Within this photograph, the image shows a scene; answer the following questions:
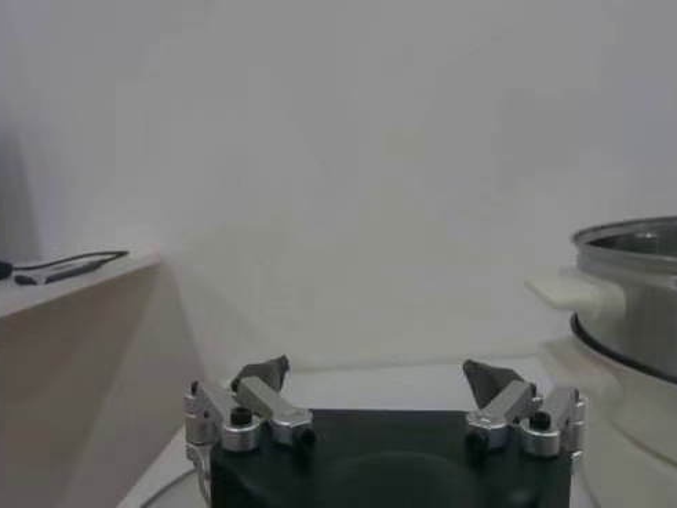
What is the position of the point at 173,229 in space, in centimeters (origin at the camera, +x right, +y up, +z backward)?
(-25.2, 3.7, -70.5)

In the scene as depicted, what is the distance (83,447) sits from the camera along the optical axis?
78.4 cm

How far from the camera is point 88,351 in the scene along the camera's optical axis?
2.470ft

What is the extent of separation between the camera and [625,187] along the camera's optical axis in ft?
2.045

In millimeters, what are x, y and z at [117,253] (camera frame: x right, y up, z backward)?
(-309, 1, -650)

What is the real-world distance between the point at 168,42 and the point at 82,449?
2.216 ft

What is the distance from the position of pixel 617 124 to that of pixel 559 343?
40.8 cm

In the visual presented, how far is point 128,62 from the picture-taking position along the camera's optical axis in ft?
2.226

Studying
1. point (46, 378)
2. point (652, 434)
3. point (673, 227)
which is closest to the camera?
point (652, 434)

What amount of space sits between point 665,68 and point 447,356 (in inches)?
20.03

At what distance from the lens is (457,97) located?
634mm

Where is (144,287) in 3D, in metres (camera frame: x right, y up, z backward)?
(-0.304, -0.053, -0.726)

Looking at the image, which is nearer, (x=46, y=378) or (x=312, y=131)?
(x=312, y=131)

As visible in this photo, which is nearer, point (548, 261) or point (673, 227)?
point (673, 227)

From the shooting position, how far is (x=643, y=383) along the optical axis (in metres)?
0.275

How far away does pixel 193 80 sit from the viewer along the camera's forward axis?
67.1 cm

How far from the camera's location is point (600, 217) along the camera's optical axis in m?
0.633

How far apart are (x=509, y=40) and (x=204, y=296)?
0.582 metres

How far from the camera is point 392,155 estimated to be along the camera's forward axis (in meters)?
0.654

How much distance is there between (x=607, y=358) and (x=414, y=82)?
466 millimetres

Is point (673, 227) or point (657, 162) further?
point (657, 162)

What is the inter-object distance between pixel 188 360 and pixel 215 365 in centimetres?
4.6

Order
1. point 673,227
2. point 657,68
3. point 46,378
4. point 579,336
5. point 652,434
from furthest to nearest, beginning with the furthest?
point 46,378 → point 657,68 → point 673,227 → point 579,336 → point 652,434
